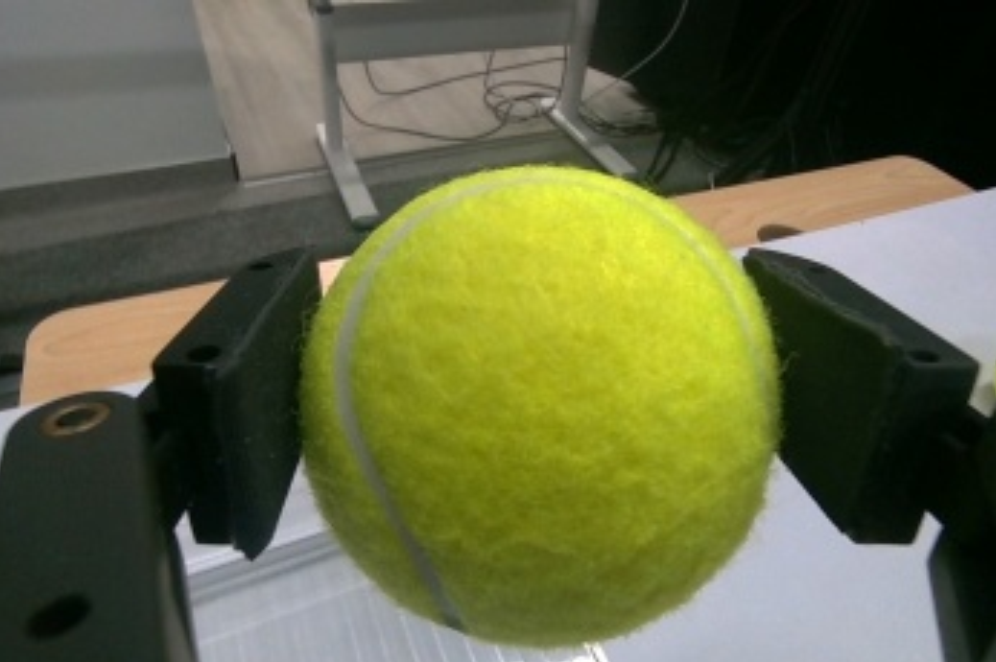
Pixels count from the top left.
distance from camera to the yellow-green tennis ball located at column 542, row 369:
3 in.
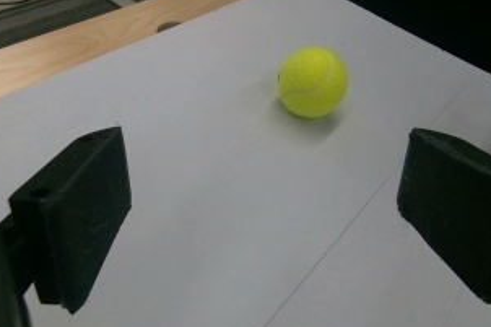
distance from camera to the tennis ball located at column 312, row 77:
12 in.
